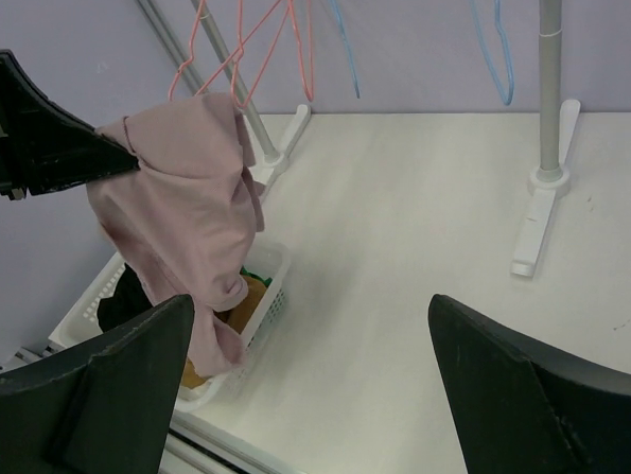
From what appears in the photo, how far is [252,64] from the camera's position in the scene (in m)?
0.968

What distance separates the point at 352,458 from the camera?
1.641ft

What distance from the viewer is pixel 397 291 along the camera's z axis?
626mm

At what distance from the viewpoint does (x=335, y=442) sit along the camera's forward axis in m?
0.518

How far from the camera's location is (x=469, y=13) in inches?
26.69

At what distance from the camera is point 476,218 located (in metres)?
0.661

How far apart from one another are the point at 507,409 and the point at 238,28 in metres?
0.960

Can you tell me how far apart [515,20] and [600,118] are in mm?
224

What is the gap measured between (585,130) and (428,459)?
588mm

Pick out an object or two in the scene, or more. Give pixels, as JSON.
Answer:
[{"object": "basket", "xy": [274, 296]}]

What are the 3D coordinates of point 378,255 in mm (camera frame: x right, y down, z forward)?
(102, 30, 680)

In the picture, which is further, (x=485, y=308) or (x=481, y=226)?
(x=481, y=226)

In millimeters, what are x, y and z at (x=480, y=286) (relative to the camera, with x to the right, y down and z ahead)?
(234, 71, 585)

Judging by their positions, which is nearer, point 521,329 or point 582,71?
point 521,329

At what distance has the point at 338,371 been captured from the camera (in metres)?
0.576

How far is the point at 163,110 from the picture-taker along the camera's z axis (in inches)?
13.71

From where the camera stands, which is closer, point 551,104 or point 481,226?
point 551,104

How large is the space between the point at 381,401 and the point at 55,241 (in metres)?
0.742
